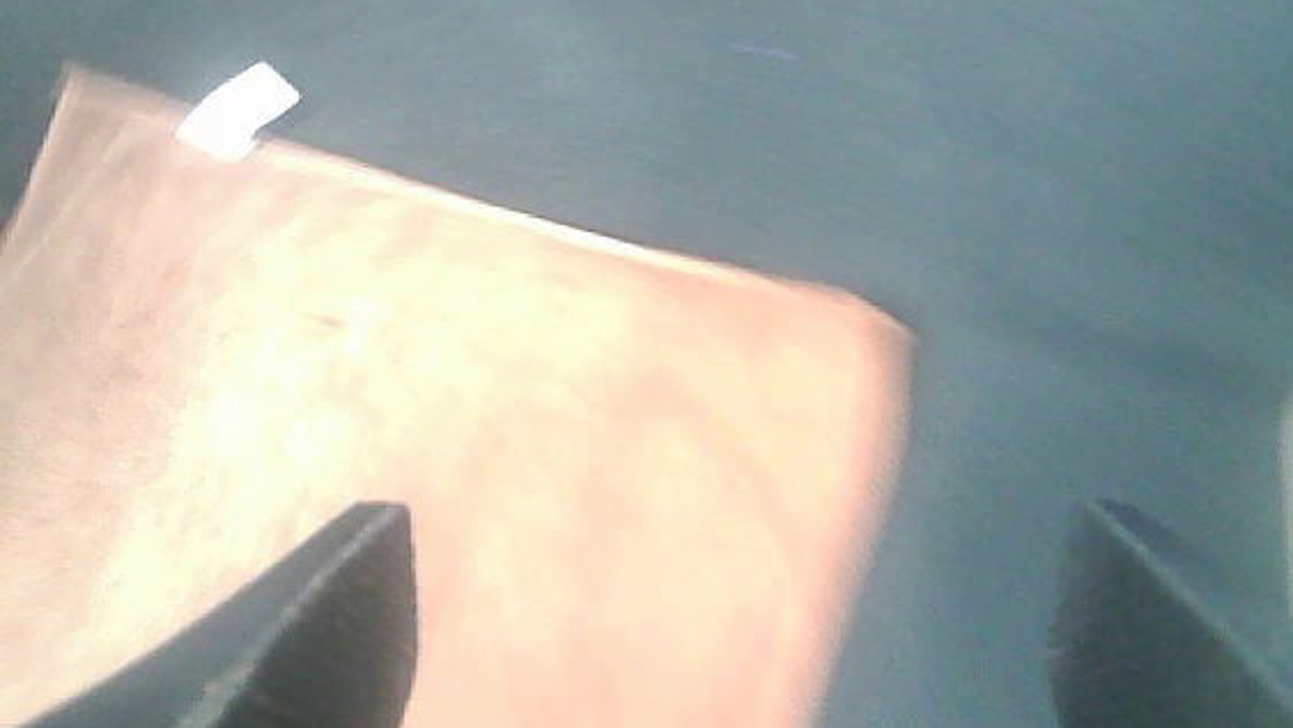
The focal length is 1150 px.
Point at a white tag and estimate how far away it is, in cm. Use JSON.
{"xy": [226, 120], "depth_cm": 41.9}
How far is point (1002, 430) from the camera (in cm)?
36.2
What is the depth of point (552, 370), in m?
0.378
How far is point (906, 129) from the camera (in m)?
0.400
